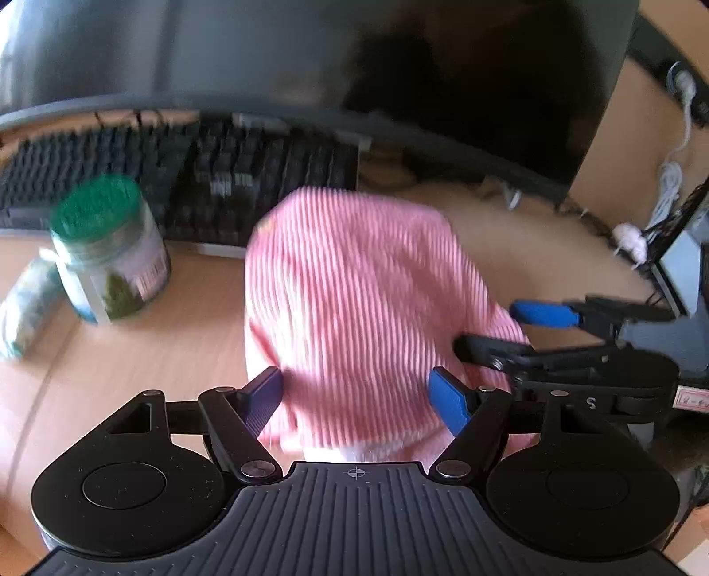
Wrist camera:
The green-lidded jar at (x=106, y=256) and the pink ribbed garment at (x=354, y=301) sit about 0.13 m from each other.
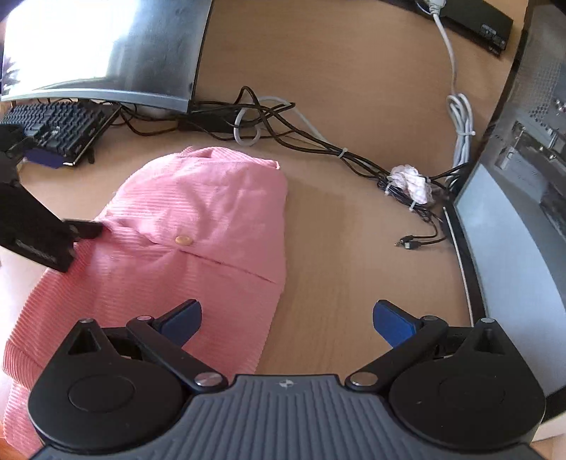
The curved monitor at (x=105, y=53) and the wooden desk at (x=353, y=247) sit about 0.42 m from each other.
